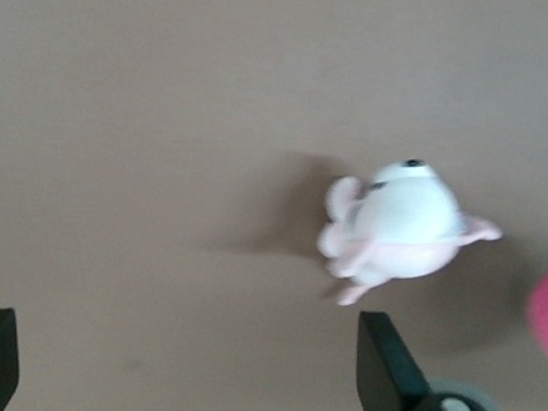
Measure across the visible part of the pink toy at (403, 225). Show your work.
True span ≈ 10.4 cm
Edges: (382, 171), (422, 275)
Span in the image = √((422 - 382)² + (275 - 171)²) = 111 px
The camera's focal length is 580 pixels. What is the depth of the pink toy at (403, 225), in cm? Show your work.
Distance = focal length × true span / span in the image = 580 × 10.4 / 111 = 54.3 cm
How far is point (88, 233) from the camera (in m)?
0.630
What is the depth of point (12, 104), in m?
0.607
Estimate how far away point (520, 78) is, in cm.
71.6
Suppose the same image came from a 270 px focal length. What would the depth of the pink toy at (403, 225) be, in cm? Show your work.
Distance = focal length × true span / span in the image = 270 × 10.4 / 111 = 25.3 cm
